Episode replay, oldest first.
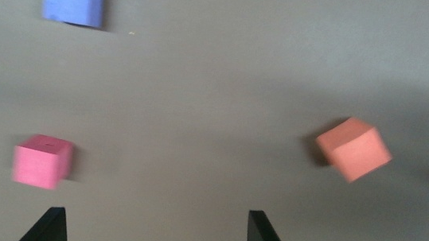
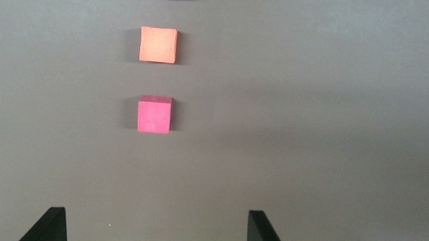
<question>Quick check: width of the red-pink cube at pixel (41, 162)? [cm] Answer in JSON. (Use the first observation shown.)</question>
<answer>{"result_cm": 9.9}</answer>
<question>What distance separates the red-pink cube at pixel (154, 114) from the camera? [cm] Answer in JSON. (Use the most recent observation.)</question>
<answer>{"result_cm": 57.6}</answer>
